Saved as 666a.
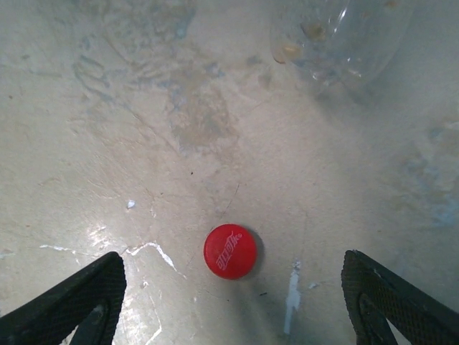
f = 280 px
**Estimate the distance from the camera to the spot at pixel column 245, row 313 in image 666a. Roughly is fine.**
152 mm

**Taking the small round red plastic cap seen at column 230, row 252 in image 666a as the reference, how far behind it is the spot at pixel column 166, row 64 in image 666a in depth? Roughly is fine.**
59 mm

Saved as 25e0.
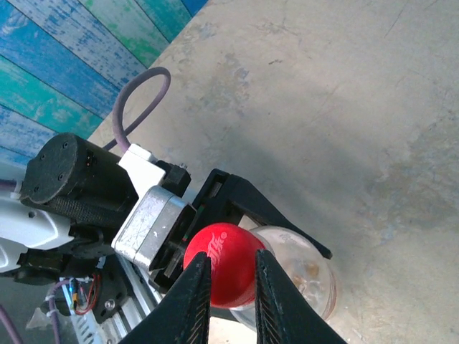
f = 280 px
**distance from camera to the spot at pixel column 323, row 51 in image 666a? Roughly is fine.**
209 mm

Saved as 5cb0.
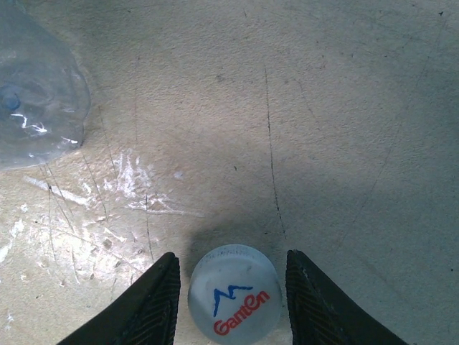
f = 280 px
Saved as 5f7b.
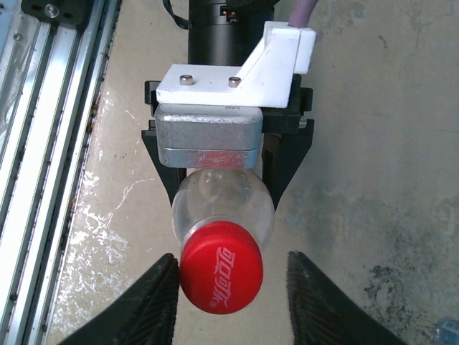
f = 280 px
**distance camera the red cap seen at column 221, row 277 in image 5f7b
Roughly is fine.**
93 mm

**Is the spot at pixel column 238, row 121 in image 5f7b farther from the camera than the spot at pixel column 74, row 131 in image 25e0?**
No

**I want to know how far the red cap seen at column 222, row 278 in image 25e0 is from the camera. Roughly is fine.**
98 mm

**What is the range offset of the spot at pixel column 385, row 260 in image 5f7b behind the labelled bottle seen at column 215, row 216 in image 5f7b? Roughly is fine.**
266 mm

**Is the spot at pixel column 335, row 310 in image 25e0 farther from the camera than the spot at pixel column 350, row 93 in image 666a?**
Yes

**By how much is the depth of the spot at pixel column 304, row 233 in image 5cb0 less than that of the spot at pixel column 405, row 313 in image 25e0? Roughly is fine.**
163 mm

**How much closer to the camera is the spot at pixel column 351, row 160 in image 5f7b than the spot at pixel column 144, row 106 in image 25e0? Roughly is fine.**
175 mm

